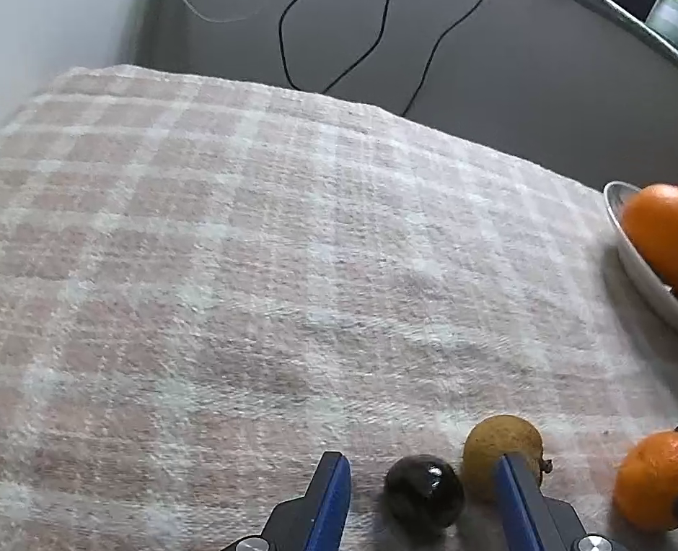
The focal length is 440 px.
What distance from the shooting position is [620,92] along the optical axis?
55.6 cm

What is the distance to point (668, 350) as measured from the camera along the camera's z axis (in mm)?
222

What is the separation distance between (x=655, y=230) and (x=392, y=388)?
0.195 metres

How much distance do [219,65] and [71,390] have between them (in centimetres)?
52.4

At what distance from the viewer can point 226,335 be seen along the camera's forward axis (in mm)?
149

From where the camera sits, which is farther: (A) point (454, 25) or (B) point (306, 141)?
(A) point (454, 25)

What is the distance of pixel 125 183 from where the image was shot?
0.629ft

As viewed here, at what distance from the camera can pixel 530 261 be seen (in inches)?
9.35

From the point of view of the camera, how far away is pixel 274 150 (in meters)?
0.241

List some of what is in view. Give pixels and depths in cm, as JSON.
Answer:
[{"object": "bench", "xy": [180, 274], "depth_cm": 16.3}, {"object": "kiwi", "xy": [500, 436], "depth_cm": 12.2}, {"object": "dark plum", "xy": [423, 492], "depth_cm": 10.6}]

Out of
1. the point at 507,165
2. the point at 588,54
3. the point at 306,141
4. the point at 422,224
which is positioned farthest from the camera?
the point at 588,54

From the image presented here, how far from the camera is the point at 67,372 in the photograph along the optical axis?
0.122 metres

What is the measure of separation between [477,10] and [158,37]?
41.5 centimetres

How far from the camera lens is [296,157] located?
0.242 meters

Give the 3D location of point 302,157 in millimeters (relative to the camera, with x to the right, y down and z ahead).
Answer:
(-22, -67, 244)

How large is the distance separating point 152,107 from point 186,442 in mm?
211

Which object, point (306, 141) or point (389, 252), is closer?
point (389, 252)

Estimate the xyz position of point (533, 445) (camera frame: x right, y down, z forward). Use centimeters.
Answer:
(5.9, 5.2, 11.9)
